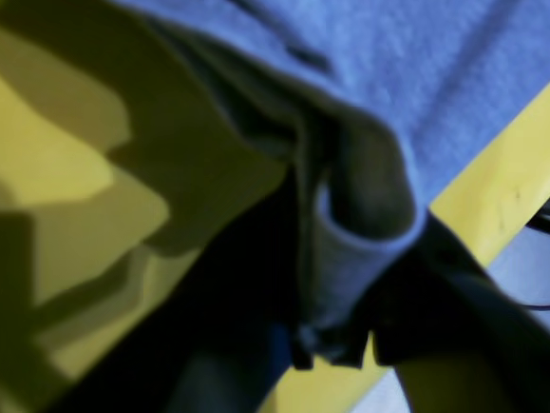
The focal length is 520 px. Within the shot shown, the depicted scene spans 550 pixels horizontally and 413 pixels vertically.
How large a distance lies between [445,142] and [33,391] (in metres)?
0.115

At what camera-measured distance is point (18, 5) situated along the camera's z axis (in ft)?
0.355

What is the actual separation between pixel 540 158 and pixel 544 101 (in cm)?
2.2

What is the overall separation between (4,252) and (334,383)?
95 mm

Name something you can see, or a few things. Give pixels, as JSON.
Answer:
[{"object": "rolled hem", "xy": [352, 262]}]

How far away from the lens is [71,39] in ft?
0.371

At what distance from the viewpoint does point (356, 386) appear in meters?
0.159

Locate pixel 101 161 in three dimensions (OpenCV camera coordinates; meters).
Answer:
(-0.037, -0.010, 0.119)

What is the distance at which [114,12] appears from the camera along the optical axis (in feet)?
0.378

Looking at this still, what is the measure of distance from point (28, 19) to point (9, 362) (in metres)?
0.070

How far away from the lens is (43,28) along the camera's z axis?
111 mm

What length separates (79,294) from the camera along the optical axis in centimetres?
12.0

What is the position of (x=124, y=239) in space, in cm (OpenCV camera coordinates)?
(-3.4, 0.8, 12.3)

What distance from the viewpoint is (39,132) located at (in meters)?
0.113

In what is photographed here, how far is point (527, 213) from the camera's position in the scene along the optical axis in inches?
7.53
